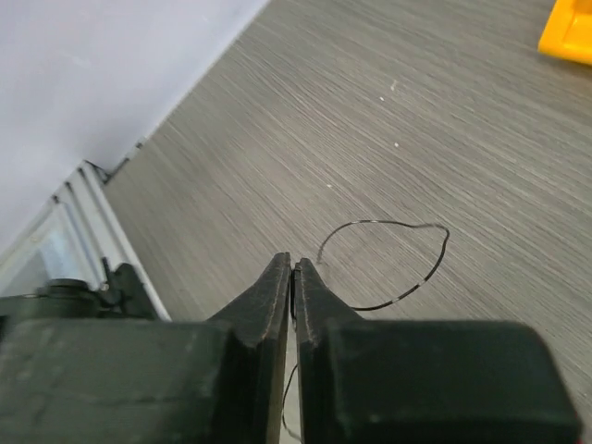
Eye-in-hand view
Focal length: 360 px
gap between jaw tips and the yellow bin at <566, 39>?
=> 0.275 m.
